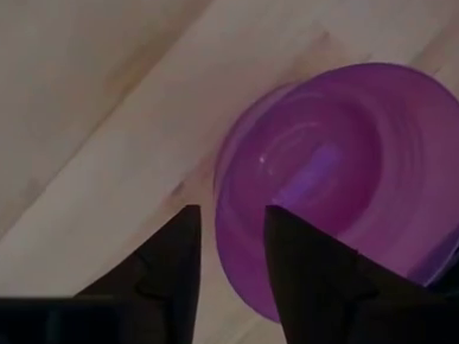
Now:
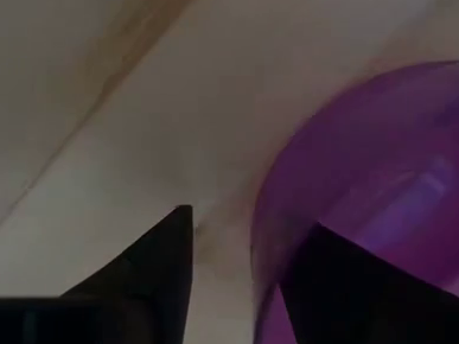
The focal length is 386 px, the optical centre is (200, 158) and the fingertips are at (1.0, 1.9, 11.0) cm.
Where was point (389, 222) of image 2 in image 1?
[301, 183]
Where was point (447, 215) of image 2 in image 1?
[336, 178]
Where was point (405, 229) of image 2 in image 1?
[310, 187]
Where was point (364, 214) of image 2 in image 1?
[284, 177]
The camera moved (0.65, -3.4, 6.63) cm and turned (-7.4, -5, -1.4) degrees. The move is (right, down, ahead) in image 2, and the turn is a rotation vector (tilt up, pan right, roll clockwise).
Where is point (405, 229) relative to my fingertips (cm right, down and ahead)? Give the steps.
Same point in image 1: (310, 187)
Lens distortion: small
Without the rotation = (310, 187) rotated by (7.4, 5, 1.4) degrees = (347, 140)
Disparity in y = 140 - 229 = -89 px
Pixels from centre = 140 - 158 = -18 px
Depth = (focal length * move down - pixels from centre * move ahead) / disparity = (386 * (-3.4) - (-18) * 6.63) / (-89) = (-1312.4 - (-119.34)) / (-89) = -1193.06 / (-89) = 13.4 cm
Right of the camera = (x - centre x) * depth / focal length = (405 - 200) * 13.4 / 386 = 7.1 cm
Down from the camera = (y - centre y) * depth / focal length = (229 - 158) * 13.4 / 386 = 2.5 cm
From the fingertips = (right, down, depth) - fingertips = (7.1, 2.5, 13.4) - (1.0, 1.9, 11.0) = (6.1, 0.6, 2.4) cm
If I closed now, would that point be between the fingertips? no
